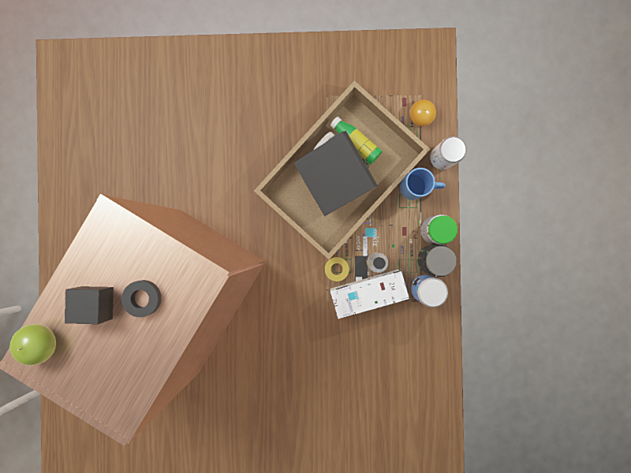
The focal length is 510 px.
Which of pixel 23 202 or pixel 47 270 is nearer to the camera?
pixel 47 270

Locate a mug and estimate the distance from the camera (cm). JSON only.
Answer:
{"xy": [419, 184], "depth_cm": 135.6}

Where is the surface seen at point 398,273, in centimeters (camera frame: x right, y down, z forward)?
(21.1, 9.5, 129.0)

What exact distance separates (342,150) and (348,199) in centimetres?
11.8

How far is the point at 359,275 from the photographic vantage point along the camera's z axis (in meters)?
1.363

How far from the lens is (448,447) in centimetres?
135.4

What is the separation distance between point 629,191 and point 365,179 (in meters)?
1.611

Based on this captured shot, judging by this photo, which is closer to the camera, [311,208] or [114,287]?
[114,287]

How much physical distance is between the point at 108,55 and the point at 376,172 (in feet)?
2.618

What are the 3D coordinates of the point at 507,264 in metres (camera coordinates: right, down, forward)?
(0.850, 0.124, 2.248)

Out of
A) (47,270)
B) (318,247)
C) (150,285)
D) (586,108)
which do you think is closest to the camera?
(150,285)

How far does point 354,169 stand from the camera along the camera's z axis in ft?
4.057

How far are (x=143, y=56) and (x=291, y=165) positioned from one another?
19.83 inches

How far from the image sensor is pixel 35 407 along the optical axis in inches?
90.82

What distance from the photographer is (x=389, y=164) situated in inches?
53.54

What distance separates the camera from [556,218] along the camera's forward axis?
2243mm

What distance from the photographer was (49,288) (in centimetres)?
89.6

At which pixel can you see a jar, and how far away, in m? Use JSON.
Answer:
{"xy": [438, 229], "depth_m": 1.250}

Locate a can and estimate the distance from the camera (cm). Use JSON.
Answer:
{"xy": [448, 153], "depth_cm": 123.8}

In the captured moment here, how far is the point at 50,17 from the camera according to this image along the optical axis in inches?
91.24
